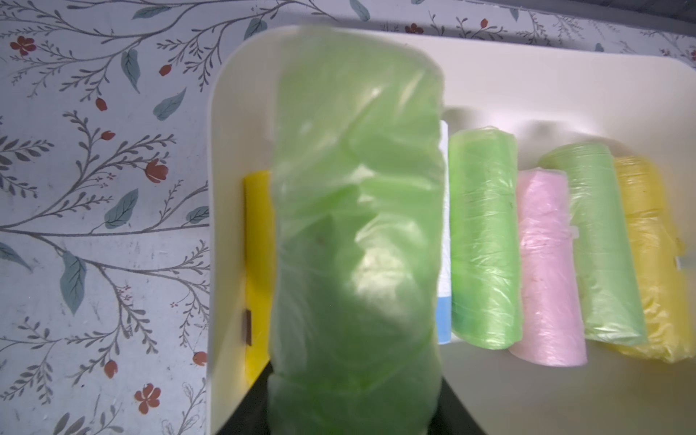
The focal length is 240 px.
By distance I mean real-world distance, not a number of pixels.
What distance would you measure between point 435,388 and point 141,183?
225 millimetres

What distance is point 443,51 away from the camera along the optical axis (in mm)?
158

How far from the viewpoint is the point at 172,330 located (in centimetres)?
17.6

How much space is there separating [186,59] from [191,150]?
0.072m

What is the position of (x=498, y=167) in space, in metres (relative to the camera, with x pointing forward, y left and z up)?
(0.168, -0.104, 0.032)

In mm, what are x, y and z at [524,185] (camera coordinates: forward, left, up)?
(178, -130, 22)

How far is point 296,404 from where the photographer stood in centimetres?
6.2

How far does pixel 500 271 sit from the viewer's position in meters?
0.163

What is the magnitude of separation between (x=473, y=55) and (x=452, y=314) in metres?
0.169

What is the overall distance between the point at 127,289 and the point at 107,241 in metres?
0.036

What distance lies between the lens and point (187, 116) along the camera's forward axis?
19.5cm

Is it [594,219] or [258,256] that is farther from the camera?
[594,219]

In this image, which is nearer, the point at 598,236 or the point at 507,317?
the point at 507,317

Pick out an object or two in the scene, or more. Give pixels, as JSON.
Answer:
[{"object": "crinkled pale-green cylindrical roll", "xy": [357, 227]}]

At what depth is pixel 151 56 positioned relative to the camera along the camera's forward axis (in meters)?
0.195

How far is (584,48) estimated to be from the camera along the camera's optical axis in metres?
0.272

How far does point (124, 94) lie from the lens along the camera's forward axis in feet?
0.619

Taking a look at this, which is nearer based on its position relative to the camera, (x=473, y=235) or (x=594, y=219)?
(x=473, y=235)
